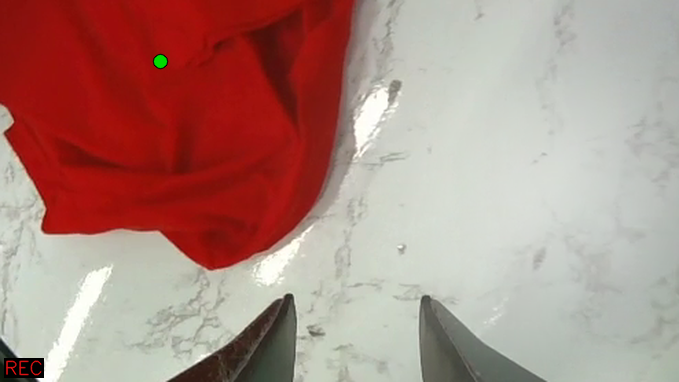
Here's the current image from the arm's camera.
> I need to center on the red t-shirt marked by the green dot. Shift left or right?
The answer is left.
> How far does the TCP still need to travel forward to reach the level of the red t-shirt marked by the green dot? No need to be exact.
It's 249 mm.
